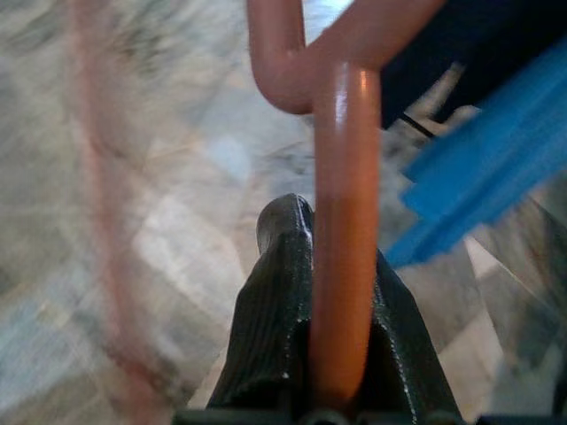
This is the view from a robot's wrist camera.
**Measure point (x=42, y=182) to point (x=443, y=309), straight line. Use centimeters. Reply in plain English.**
The distance separating point (x=42, y=182) and point (x=443, y=309) is roughly 95 centimeters.

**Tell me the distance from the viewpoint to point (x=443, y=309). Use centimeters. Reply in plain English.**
The estimated depth of point (x=443, y=309) from the camera is 86 centimeters.

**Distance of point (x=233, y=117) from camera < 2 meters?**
yes

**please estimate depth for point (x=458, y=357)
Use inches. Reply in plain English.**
In camera coordinates, point (x=458, y=357) has a depth of 32 inches.

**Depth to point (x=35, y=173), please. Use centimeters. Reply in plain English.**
Point (x=35, y=173) sits 77 centimeters from the camera.

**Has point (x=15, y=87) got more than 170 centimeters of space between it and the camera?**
no

